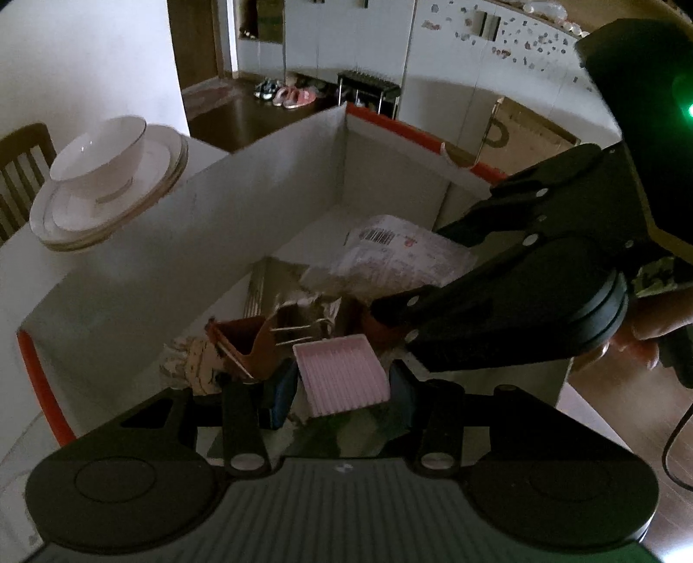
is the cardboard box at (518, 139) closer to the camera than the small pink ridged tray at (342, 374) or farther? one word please Farther
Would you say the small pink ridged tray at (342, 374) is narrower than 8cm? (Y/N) Y
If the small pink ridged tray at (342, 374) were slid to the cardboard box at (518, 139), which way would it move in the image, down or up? Up
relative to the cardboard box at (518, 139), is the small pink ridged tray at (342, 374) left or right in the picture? Left
